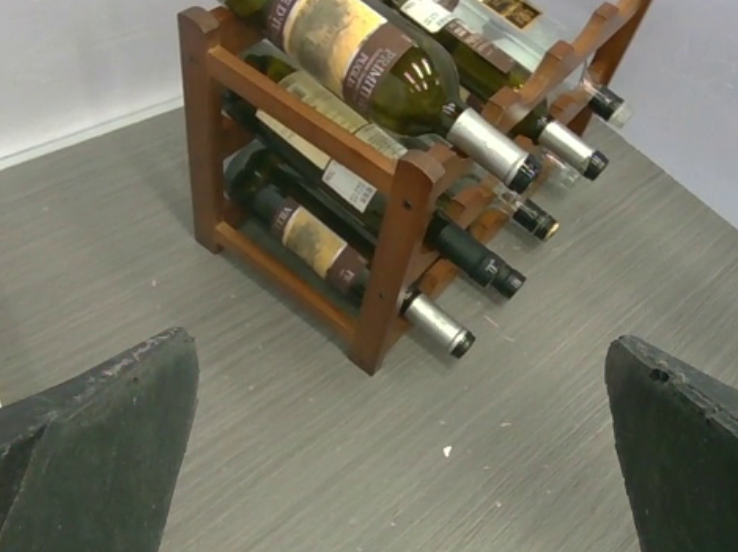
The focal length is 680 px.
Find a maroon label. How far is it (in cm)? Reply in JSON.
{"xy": [384, 43], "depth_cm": 46.4}
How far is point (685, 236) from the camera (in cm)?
84.1
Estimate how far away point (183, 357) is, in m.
0.139
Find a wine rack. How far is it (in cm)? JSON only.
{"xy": [417, 176], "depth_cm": 43.9}
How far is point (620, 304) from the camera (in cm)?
75.5
